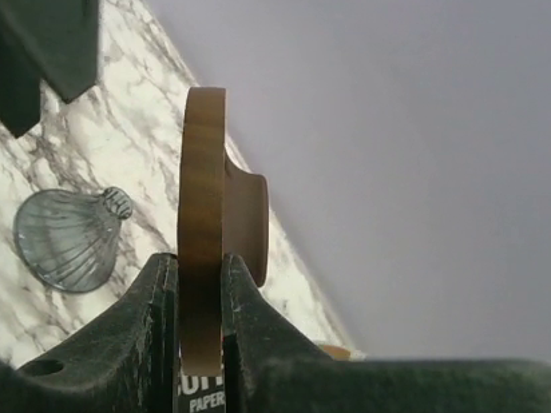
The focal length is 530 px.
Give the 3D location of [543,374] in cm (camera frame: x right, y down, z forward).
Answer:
(1.7, 1.1, 3.5)

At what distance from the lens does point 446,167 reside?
2.270ft

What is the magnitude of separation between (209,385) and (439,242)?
1.319ft

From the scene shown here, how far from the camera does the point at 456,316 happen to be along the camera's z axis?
0.744 m

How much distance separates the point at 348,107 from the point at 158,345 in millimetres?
668

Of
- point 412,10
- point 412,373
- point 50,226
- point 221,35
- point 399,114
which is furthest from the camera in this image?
point 221,35

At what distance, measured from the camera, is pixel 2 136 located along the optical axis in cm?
48.1

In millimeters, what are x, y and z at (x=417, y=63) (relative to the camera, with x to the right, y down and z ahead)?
(176, -178, 669)

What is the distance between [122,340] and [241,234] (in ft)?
0.291

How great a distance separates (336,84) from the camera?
0.722m

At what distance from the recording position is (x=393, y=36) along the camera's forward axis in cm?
67.2

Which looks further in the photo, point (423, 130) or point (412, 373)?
point (423, 130)

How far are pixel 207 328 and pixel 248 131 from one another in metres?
0.677

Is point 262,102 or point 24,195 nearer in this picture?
point 24,195

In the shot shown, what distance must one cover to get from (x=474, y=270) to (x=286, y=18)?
1.384 ft

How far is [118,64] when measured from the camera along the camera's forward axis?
0.673 m

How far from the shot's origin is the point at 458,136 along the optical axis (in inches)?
26.57

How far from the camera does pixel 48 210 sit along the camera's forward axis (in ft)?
1.588

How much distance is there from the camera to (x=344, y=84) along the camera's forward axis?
2.355ft

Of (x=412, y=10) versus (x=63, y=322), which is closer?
(x=63, y=322)

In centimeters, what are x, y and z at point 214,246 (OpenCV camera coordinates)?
(-1.6, 1.1, 13.8)

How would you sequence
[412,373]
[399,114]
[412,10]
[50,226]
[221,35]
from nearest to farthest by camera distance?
[412,373] → [50,226] → [412,10] → [399,114] → [221,35]

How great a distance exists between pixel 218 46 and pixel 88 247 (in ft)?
1.353
